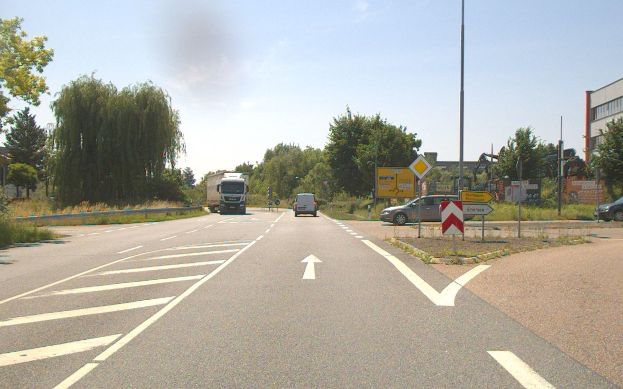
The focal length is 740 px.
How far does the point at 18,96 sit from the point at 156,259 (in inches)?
523

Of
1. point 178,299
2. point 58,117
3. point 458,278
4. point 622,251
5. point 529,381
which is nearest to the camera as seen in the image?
point 529,381

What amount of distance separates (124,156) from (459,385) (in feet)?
243

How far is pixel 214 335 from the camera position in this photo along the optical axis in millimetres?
8483

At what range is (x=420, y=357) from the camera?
7.18m

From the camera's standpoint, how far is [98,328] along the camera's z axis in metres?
8.98

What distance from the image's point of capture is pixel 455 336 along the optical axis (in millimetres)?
8174

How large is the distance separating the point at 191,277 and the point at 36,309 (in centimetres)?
404

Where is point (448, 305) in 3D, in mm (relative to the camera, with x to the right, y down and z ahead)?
(1945, 1504, 10405)

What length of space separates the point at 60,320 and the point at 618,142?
163 feet

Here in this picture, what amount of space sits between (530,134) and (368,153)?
20.6 meters

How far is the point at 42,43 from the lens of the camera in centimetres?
2858

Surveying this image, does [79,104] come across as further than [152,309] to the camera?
Yes

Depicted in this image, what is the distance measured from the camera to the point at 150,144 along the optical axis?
258 ft

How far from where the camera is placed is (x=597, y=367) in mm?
6685

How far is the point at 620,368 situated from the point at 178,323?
5.18 meters

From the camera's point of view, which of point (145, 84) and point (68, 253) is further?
point (145, 84)

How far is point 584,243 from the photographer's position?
23.9 m

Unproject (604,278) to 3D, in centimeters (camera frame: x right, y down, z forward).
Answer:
(553, 152, 1371)

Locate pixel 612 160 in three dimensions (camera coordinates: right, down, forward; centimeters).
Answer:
(2169, -232, 5247)

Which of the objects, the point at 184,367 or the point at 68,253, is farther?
the point at 68,253

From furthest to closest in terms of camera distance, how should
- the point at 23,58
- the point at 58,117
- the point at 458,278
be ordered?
the point at 58,117, the point at 23,58, the point at 458,278

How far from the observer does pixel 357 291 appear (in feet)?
39.3
